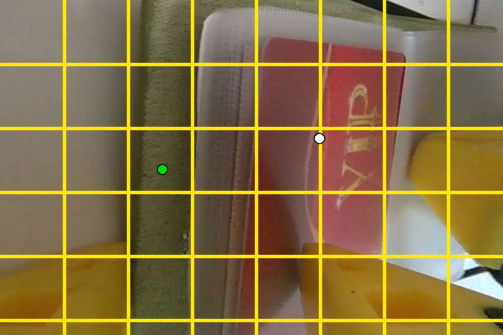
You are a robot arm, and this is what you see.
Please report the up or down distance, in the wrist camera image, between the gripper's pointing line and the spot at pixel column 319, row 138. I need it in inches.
Up by 1.0 in.
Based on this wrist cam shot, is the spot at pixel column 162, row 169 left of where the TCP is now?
Yes.
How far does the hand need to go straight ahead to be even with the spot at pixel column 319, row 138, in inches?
Approx. 0.5 in.
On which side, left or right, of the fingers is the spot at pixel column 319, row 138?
Right.
